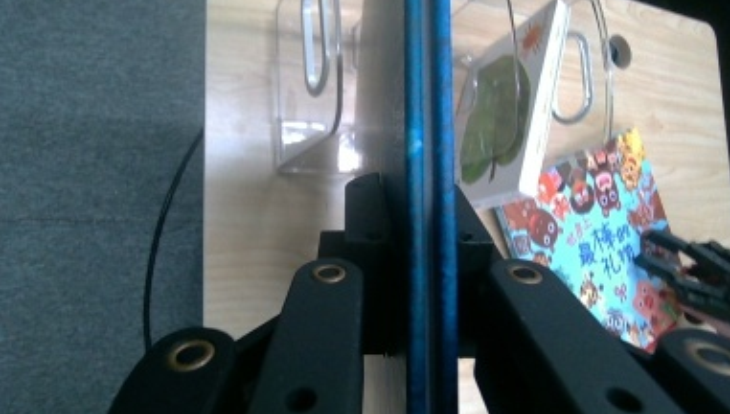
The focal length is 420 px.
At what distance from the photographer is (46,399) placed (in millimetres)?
798

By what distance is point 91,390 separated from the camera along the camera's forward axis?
82.8 cm

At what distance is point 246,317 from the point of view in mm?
345

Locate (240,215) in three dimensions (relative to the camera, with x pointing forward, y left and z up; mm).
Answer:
(350, 105, -7)

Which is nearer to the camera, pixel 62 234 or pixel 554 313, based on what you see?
pixel 554 313

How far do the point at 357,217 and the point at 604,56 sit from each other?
336 mm

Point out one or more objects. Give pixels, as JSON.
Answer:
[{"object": "clear rack", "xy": [336, 89]}]

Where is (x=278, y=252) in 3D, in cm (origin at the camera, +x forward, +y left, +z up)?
(36.1, 7.5, -3.9)

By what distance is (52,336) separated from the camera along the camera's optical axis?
0.809 m

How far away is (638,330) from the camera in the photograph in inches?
20.49

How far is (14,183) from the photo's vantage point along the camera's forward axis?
80.3 cm

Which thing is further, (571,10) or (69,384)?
(69,384)

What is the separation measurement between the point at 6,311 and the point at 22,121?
0.374 m

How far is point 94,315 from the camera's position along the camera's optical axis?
2.759ft

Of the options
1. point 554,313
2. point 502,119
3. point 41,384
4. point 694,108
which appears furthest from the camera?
point 41,384

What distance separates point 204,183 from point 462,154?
230 millimetres

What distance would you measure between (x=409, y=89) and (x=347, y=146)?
1.059ft

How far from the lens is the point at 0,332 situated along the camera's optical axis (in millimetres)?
775
